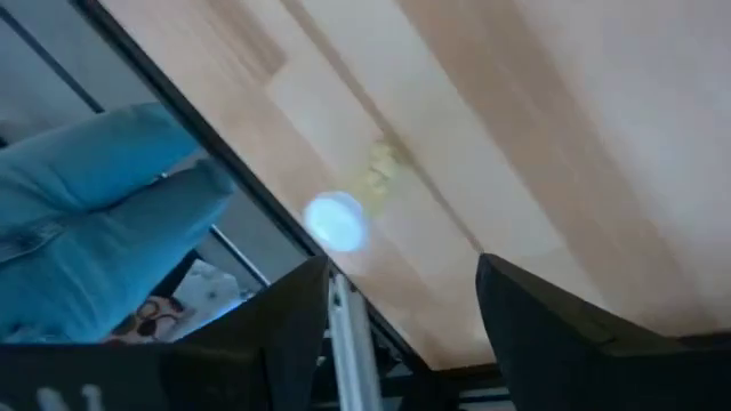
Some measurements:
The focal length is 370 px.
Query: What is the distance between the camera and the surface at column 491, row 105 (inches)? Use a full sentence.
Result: The image puts the surface at column 491, row 105 at a depth of 6.2 in.
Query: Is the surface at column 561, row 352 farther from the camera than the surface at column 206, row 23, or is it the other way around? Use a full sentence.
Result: Of the surface at column 561, row 352 and the surface at column 206, row 23, the more remote from the camera is the surface at column 206, row 23.
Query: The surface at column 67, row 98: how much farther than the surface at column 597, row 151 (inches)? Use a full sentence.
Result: Subtracting the depth of the surface at column 597, row 151 from that of the surface at column 67, row 98 gives 44.1 in.
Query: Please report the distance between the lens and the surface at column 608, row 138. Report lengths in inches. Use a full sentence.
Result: Seen from the camera, the surface at column 608, row 138 lies at a depth of 5.7 in.
